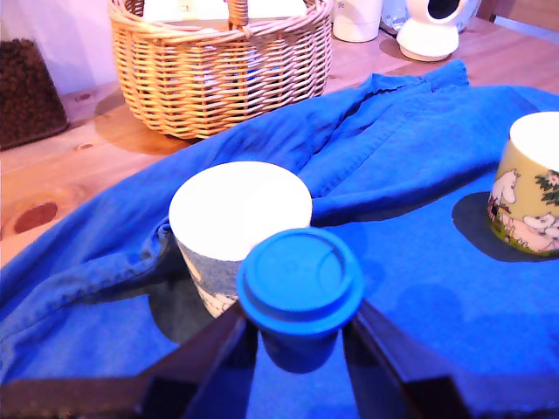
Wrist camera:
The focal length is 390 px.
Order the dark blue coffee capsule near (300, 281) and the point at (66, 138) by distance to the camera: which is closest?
The dark blue coffee capsule near (300, 281).
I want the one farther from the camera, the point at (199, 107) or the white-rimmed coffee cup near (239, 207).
The point at (199, 107).
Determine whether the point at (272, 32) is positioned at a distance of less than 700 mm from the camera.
Yes.
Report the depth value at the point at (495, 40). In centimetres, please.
60 cm.
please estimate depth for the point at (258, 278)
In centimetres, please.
11 cm.
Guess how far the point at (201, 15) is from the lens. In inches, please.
14 in.
